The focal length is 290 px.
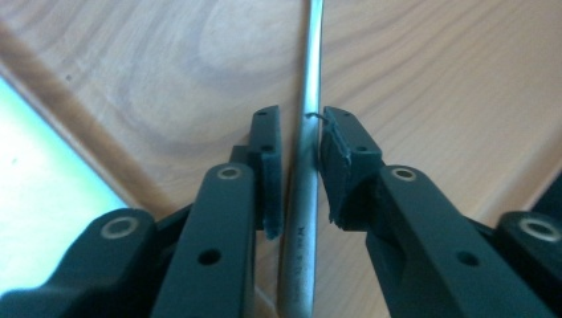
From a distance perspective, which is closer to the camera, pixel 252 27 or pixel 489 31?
pixel 252 27

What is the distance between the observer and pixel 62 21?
9.0cm

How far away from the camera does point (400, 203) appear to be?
0.216 ft

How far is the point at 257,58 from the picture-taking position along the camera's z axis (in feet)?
0.355

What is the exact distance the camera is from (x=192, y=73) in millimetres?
102

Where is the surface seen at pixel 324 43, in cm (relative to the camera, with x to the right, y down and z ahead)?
(1.7, -4.7, 11.6)

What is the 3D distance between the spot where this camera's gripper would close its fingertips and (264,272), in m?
0.049

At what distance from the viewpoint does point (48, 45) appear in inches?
3.48

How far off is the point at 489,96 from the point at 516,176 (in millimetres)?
45

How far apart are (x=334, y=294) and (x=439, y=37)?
12.6 centimetres

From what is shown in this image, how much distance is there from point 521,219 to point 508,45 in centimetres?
12.8

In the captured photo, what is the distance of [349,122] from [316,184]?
0.086ft

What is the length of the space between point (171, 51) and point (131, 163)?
1.62 inches

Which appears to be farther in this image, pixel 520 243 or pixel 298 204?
pixel 298 204

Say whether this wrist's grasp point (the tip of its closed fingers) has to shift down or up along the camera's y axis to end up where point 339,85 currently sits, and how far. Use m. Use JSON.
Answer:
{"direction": "up", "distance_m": 0.026}

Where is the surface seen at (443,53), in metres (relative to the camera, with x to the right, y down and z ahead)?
(0.076, -0.050, 0.135)

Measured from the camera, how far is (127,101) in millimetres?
96

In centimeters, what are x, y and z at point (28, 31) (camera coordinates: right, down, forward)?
(-7.7, -3.9, 8.7)

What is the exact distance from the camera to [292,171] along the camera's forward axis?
0.344ft

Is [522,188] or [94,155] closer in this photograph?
[94,155]

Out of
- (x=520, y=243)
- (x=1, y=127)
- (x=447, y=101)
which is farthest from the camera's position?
(x=447, y=101)

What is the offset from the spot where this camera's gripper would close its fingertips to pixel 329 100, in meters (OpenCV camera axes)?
(0.015, -0.020, 0.010)

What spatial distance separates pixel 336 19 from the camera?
0.118 metres

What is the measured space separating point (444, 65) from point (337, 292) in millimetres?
115

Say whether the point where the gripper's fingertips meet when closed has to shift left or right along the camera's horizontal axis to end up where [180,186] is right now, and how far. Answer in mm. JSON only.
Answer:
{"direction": "left", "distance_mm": 40}

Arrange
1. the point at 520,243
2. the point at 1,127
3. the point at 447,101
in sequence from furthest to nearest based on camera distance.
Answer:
the point at 447,101 → the point at 1,127 → the point at 520,243

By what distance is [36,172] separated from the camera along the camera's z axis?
0.301ft
